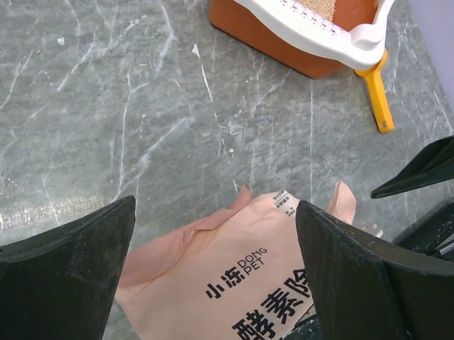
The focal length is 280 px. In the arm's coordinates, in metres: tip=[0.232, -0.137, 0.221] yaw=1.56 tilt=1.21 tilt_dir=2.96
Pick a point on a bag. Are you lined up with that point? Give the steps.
Bag: pixel (223, 278)
Spot straight below the gripper: (153, 232)
Error right in the image ≈ 0.033 m
Error up in the image ≈ -0.043 m
Image right, in the arm's axes = (cos(yaw), sin(yaw)) = (cos(1.56), sin(1.56)) = (0.011, 1.000)
Image up, in the arm's axes = (-sin(yaw), cos(yaw)) = (-1.000, 0.011)
Move = error right × image right + error up × image up = 0.033 × (0.011, 1.000) + (-0.043) × (-1.000, 0.011) = (0.043, 0.033) m
Goal = tip + move = (0.232, -0.137) + (0.043, 0.033) = (0.275, -0.104) m
Length of the move = √(0.043² + 0.033²) = 0.054 m
Lined up (within 0.02 m)? 0.054 ≥ 0.02, so no
